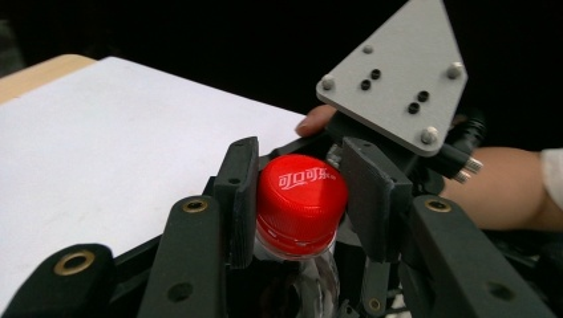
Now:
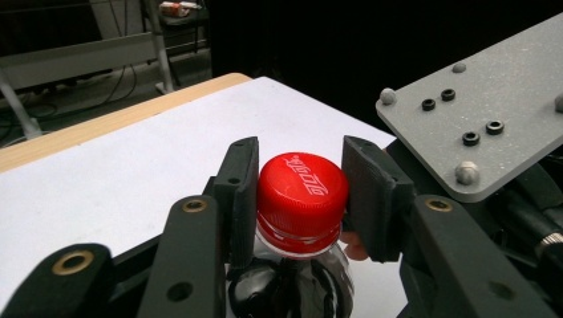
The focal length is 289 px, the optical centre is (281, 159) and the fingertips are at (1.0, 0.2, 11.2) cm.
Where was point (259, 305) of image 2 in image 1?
[253, 272]
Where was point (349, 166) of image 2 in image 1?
[304, 140]
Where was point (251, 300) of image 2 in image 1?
[250, 268]
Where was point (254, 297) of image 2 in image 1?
[251, 268]
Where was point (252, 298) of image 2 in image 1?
[251, 268]
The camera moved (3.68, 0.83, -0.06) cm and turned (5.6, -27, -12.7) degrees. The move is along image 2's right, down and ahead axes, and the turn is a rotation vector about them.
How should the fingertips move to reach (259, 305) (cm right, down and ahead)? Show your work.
In image 1: (253, 272)
Lens distortion: small
Corrected for the turn = (253, 272) rotated by (-5.6, 27, 12.7) degrees = (364, 319)
Parallax in x = 364 - 259 = 105 px
Pixels from centre = 364 - 281 = 83 px
Depth = (focal length * move right - pixels from centre * move ahead) / parallax = (289 * 3.68 - 83 * (-0.06)) / 105 = (1063.52 - (-4.98)) / 105 = 1068.5 / 105 = 10.2 cm
Right of the camera = (x - centre x) * depth / focal length = (259 - 281) * 10.2 / 289 = -0.8 cm
Down from the camera = (y - centre y) * depth / focal length = (305 - 159) * 10.2 / 289 = 5.2 cm
From the fingertips = (right, down, depth) - fingertips = (-0.8, 5.2, 10.2) - (1.0, 0.2, 11.2) = (-1.8, 5.0, -1.0) cm
Would the fingertips close on that exact spot? no
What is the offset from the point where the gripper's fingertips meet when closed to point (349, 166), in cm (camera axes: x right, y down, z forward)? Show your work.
In image 1: (304, 140)
Lens distortion: small
Corrected for the turn = (304, 140) rotated by (-5.6, 27, 12.7) degrees = (458, 191)
Parallax in x = 458 - 349 = 109 px
Pixels from centre = 458 - 281 = 177 px
Depth = (focal length * move right - pixels from centre * move ahead) / parallax = (289 * 3.68 - 177 * (-0.06)) / 109 = (1063.52 - (-10.62)) / 109 = 1074.14 / 109 = 9.9 cm
Right of the camera = (x - centre x) * depth / focal length = (349 - 281) * 9.9 / 289 = 2.3 cm
Down from the camera = (y - centre y) * depth / focal length = (166 - 159) * 9.9 / 289 = 0.2 cm
From the fingertips = (right, down, depth) - fingertips = (2.3, 0.2, 9.9) - (1.0, 0.2, 11.2) = (1.3, 0.0, -1.3) cm
Would the fingertips close on that exact spot? yes
